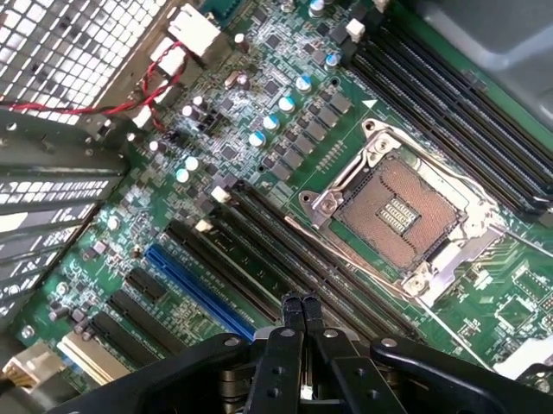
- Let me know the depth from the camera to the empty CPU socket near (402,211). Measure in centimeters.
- 19.9 cm
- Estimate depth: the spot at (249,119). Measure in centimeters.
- 20.4 cm
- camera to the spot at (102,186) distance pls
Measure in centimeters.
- 19.9 cm
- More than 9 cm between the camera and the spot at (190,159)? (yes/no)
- yes
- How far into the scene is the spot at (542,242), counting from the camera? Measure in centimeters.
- 19.4 cm
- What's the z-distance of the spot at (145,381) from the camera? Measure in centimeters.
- 8.1 cm
